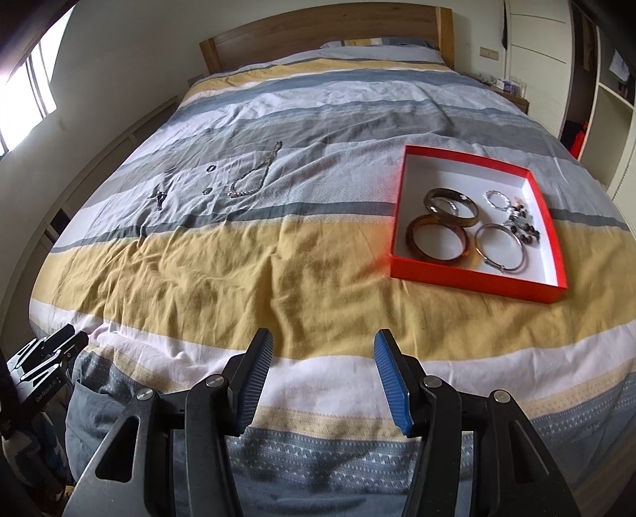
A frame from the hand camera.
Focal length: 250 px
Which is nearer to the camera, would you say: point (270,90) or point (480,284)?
Point (480,284)
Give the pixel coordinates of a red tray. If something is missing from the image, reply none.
(473,280)
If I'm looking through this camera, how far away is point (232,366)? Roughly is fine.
Approx. 80 millimeters
